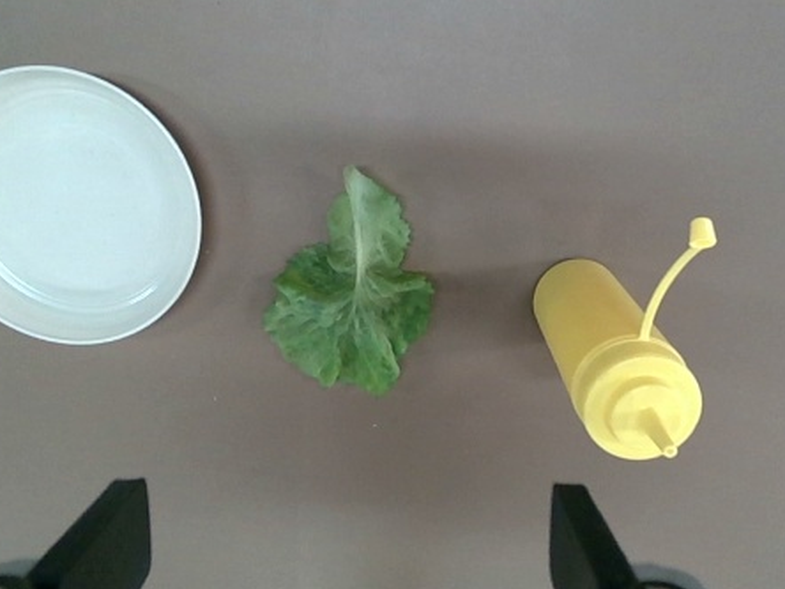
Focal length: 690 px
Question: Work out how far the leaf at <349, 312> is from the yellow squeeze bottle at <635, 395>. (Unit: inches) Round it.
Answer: The distance is about 9 inches.

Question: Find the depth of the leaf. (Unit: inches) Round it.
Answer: About 19 inches.

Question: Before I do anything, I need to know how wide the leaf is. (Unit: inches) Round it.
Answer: Somewhere near 4 inches.

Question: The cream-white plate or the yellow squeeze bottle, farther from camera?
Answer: The farther one is the cream-white plate.

